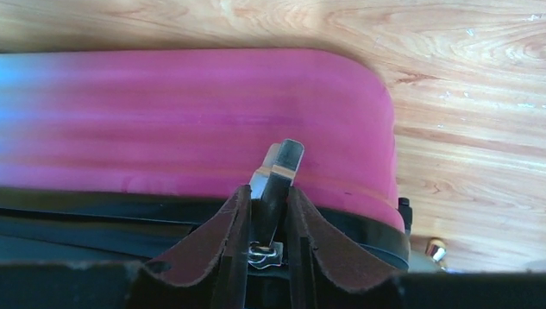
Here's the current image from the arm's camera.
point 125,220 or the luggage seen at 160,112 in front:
point 125,220
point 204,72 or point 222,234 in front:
point 222,234
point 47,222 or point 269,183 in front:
point 269,183
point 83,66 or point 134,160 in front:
point 134,160
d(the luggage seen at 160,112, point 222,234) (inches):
5
